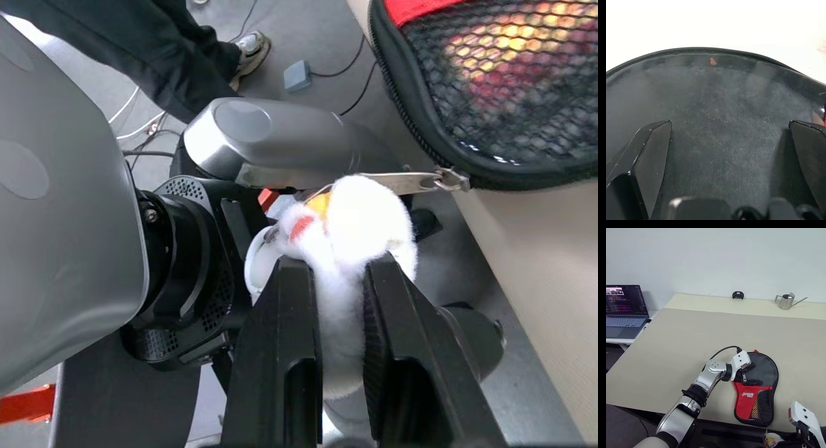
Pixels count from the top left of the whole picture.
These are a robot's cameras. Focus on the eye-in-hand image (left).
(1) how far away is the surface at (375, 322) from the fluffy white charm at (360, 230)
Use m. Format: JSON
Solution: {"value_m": 0.022}
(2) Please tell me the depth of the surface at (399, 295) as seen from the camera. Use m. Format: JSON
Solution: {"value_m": 0.073}
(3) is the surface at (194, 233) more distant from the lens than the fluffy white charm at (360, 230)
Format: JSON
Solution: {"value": true}
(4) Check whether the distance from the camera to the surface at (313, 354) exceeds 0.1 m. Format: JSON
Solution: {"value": false}
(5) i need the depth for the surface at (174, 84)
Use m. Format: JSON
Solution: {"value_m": 0.879}
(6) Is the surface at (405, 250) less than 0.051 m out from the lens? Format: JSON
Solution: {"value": false}
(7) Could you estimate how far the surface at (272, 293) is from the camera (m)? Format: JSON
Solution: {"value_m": 0.074}
